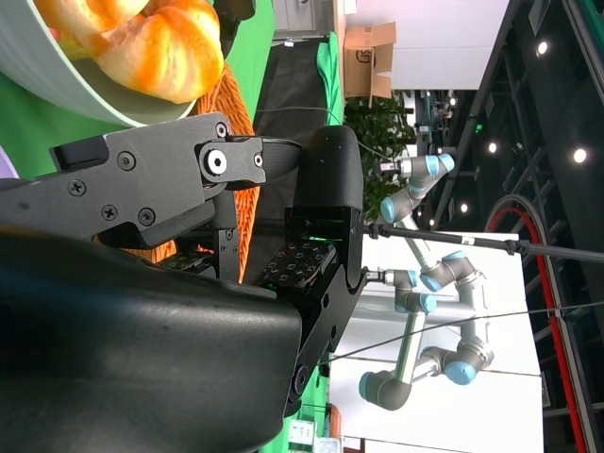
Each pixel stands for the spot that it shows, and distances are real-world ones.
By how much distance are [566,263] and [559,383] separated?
5.108 ft

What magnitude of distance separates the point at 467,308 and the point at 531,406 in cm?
62.4

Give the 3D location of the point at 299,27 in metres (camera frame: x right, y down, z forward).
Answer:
(-0.042, -1.214, 2.236)

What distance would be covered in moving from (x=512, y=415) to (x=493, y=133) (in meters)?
5.033

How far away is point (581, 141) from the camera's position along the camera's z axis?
3.746m

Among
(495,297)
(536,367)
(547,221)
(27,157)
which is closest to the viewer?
(27,157)

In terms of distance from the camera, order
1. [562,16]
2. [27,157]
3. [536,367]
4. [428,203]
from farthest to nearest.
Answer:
[428,203], [562,16], [536,367], [27,157]

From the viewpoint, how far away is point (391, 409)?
55.49 inches

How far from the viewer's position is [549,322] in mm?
4457

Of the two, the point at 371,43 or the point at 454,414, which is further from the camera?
the point at 371,43

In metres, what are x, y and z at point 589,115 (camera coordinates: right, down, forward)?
(2.815, -1.095, 3.607)

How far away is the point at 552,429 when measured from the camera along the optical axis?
4.598m

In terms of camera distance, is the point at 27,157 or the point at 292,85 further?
the point at 292,85

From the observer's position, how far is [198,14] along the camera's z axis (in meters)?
0.259

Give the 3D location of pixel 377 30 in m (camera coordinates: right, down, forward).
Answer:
(0.455, -1.259, 2.350)

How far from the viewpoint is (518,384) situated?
72.60 inches

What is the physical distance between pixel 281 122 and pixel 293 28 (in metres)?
1.371

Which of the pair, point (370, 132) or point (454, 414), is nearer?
point (454, 414)

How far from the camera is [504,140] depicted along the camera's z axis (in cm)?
561.1

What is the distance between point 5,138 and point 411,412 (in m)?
2.116

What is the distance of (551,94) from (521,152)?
3.220ft

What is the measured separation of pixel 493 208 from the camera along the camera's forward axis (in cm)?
608.2

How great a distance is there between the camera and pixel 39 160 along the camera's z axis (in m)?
0.253
